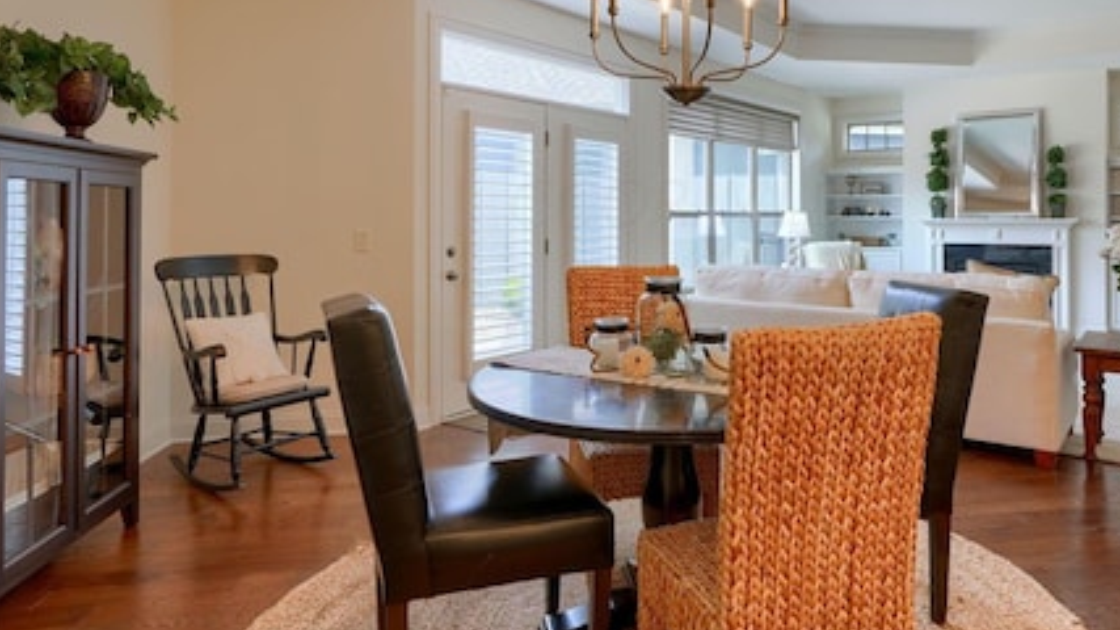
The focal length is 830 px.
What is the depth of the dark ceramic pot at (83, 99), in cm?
287.7
